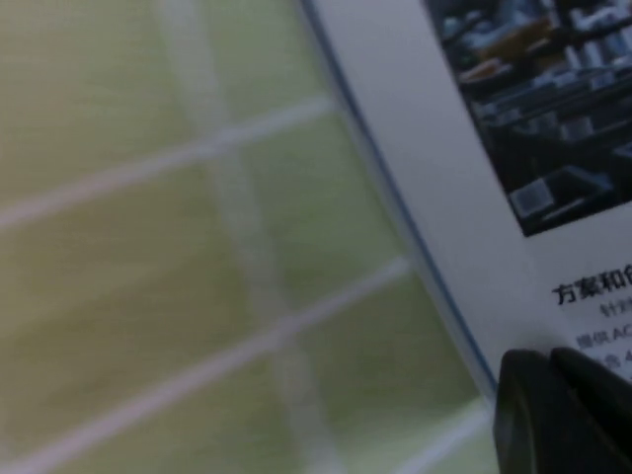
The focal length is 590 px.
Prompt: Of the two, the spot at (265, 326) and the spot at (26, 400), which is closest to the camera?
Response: the spot at (26, 400)

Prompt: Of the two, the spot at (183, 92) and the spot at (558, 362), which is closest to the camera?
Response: the spot at (558, 362)

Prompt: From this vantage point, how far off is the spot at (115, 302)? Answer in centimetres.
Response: 12.0 centimetres

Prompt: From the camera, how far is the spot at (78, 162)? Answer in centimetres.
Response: 12.3 centimetres

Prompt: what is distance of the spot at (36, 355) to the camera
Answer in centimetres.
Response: 11.3 centimetres

